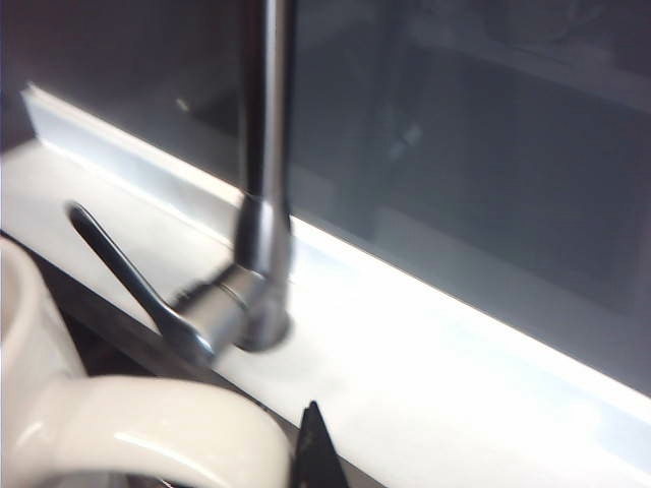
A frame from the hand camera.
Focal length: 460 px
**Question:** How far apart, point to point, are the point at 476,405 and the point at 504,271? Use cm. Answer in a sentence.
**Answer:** They're about 10.7 cm apart.

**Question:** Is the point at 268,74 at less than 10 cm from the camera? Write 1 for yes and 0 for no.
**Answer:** 0

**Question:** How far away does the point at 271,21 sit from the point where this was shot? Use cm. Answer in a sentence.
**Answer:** I'd estimate 18.4 cm.

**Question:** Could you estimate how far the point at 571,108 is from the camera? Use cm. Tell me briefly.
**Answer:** Roughly 21.8 cm.

